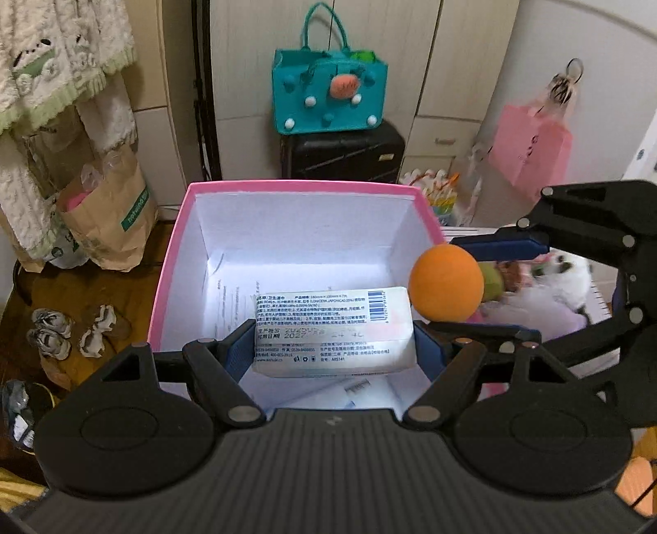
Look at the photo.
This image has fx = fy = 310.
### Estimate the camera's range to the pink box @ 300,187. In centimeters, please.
Somewhere near 24.7 cm.

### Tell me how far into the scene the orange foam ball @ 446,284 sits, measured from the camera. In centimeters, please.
About 13.0 cm from the camera.

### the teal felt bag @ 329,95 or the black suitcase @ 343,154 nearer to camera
the teal felt bag

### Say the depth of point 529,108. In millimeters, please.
Roughly 782 mm from the viewpoint.

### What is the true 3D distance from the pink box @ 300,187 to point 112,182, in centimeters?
Close to 77.7 cm.

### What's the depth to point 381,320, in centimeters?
Its depth is about 13.4 cm.

